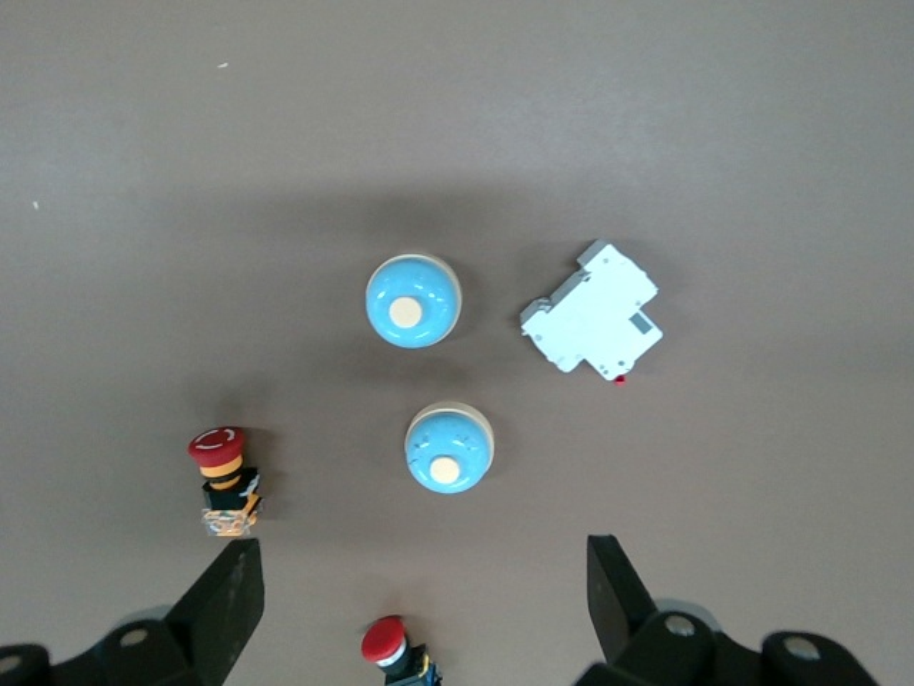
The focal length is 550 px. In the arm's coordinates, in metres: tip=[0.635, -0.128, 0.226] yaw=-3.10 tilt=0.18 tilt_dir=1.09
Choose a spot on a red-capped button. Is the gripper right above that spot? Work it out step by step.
Red-capped button: pixel (217, 446)
Spot straight below the gripper: (470, 340)
Error right in the picture: about -0.181 m
Error up in the picture: about -0.073 m
Picture right, in the arm's axes = (cos(yaw), sin(yaw)) = (cos(-3.10), sin(-3.10)) = (-0.999, -0.042)
Picture up, in the arm's axes = (-sin(yaw), cos(yaw)) = (0.042, -0.999)
Move = error right * picture right + error up * picture up = -0.181 * (-0.999, -0.042) + (-0.073) * (0.042, -0.999) = (0.178, 0.081) m
Goal = tip + move = (0.635, -0.128) + (0.178, 0.081) = (0.813, -0.047) m
Length of the move = sqrt(0.178^2 + 0.081^2) = 0.196 m
Lined up (within 0.02 m)? 0.196 >= 0.02, so no
